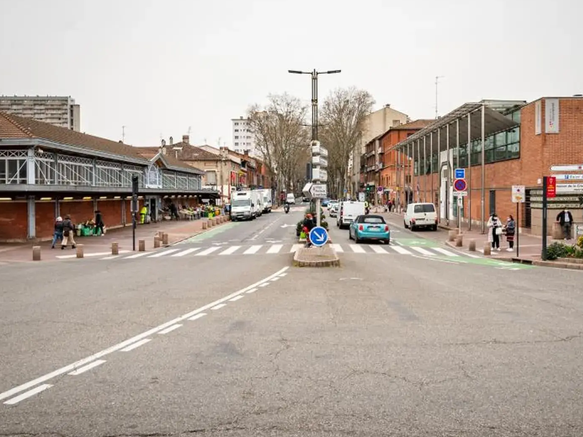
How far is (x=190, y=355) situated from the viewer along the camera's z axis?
7.64 meters

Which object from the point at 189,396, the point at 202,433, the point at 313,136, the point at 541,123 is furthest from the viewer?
the point at 541,123

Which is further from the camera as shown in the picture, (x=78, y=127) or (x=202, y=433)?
(x=78, y=127)

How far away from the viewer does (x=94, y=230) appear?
122 ft

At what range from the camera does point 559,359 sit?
731 centimetres

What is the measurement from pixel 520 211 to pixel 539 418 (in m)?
31.3

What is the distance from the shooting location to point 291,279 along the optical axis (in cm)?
1582

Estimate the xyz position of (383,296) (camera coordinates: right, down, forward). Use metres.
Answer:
(1.88, 1.55, 12.61)

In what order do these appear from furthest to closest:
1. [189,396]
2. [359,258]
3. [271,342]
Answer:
[359,258], [271,342], [189,396]

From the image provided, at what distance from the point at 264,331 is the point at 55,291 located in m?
6.93

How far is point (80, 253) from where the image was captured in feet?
80.5

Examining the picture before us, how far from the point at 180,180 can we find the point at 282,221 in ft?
38.0

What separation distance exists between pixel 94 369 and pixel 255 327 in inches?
109

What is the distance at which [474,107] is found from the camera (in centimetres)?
3669

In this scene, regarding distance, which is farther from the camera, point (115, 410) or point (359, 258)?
point (359, 258)

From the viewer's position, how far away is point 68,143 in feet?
126

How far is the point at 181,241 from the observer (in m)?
34.1

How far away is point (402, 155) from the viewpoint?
257 feet

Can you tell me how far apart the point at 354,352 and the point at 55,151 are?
29485 mm

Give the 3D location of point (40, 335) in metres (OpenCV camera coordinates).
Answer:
(-3.58, 1.64, 9.01)

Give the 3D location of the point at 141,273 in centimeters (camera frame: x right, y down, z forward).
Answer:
(-431, 154, 1799)

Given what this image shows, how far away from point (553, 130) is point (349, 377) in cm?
2763

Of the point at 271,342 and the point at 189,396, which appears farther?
the point at 271,342
